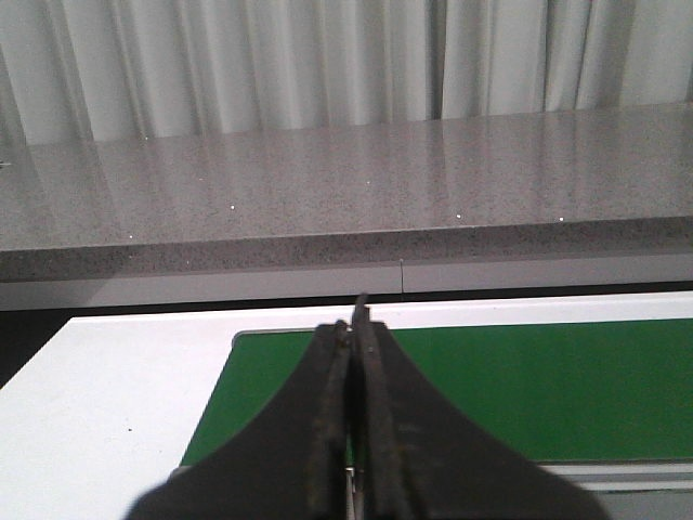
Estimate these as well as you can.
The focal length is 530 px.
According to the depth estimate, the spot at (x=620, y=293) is 0.624 m from the camera.
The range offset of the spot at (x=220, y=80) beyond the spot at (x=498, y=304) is 0.544 m.
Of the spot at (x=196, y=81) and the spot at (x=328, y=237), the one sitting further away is the spot at (x=196, y=81).
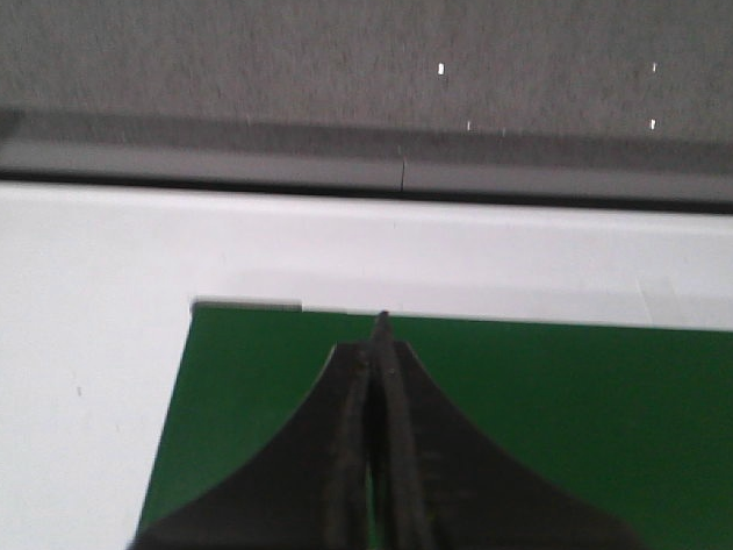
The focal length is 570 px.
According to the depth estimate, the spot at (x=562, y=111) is 0.491 m from the camera.
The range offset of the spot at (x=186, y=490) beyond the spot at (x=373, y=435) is 0.237 m.
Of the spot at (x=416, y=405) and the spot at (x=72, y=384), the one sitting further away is the spot at (x=72, y=384).
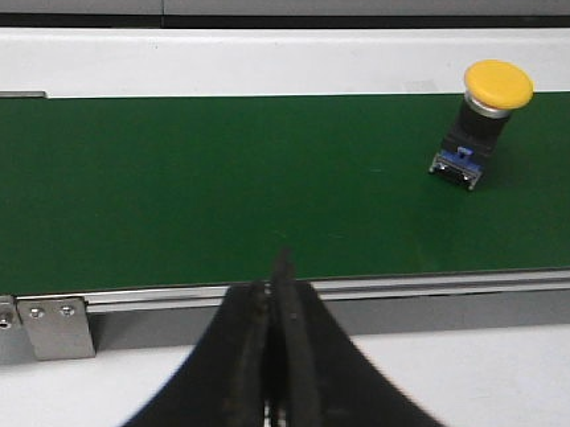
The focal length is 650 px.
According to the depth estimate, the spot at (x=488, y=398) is 0.407 m from the camera.
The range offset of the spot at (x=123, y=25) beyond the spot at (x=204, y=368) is 0.498 m.
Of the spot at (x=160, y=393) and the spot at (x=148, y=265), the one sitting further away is the spot at (x=148, y=265).
